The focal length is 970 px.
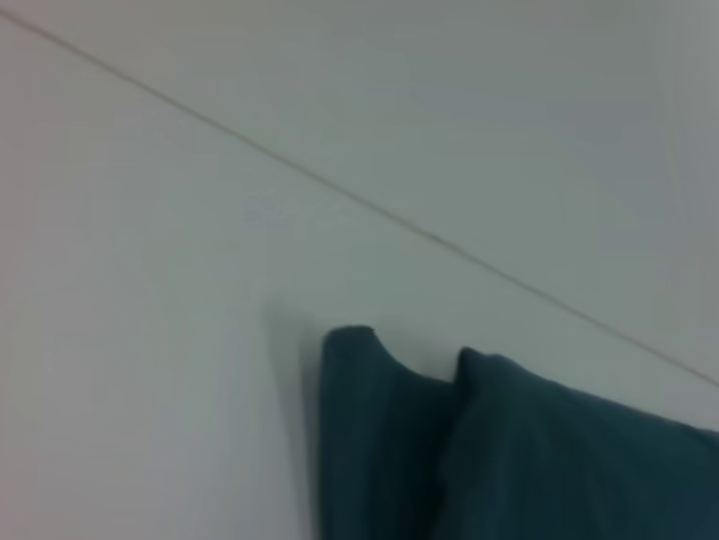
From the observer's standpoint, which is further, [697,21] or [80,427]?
[697,21]

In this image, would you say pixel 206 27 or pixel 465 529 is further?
pixel 206 27

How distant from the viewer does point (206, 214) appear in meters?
0.274

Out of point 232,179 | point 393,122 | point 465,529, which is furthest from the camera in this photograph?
point 393,122

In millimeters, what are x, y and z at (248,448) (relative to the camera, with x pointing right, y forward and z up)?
(-27, 233, -43)

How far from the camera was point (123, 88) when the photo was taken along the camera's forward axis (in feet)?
0.938

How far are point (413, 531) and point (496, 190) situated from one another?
0.533 ft

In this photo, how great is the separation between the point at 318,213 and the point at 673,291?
6.86 inches

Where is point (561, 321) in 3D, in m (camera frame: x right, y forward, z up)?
(0.071, 0.344, -0.018)

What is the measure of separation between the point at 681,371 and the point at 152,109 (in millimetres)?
216

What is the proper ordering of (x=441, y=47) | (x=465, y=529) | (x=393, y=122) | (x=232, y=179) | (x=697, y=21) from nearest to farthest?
(x=465, y=529) < (x=232, y=179) < (x=393, y=122) < (x=441, y=47) < (x=697, y=21)

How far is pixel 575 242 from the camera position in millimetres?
383

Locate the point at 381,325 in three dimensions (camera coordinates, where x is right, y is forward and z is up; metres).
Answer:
(0.006, 0.289, -0.016)

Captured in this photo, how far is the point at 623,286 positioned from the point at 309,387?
0.172 metres

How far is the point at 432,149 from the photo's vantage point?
364 millimetres

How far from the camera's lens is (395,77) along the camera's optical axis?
0.381m

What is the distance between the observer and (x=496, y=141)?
0.394 metres

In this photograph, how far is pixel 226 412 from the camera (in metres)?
0.236

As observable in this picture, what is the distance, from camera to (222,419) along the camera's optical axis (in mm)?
234

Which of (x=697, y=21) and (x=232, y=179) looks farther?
(x=697, y=21)

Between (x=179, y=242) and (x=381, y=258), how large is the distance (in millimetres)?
72

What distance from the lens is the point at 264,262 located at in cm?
27.6

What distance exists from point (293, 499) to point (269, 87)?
152 mm
